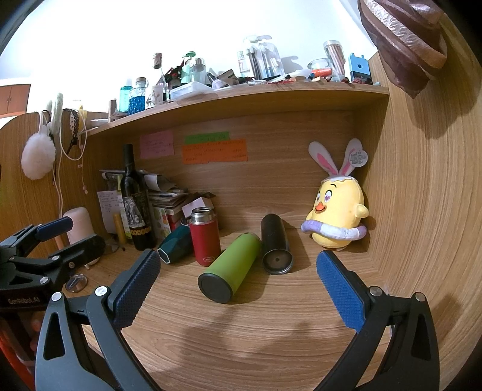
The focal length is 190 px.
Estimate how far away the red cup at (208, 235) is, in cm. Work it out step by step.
Physical size ≈ 5.9 cm
Endpoints: (191, 239), (219, 233)
Apparent size = √((219 − 191)² + (239 − 233)²) = 29 px
Depth = focal length × physical size ÷ apparent size = 190 × 5.9 ÷ 29 = 38.7 cm
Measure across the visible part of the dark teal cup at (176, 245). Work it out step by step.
Physical size ≈ 6.5 cm
Endpoints: (169, 233), (183, 257)
Apparent size = √((183 − 169)² + (257 − 233)²) = 28 px
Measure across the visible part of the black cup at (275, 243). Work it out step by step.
Physical size ≈ 5.6 cm
Endpoints: (261, 245), (288, 243)
Apparent size = √((288 − 261)² + (245 − 243)²) = 27 px
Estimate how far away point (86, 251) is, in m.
0.100
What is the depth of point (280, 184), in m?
0.522
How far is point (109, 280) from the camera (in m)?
0.319
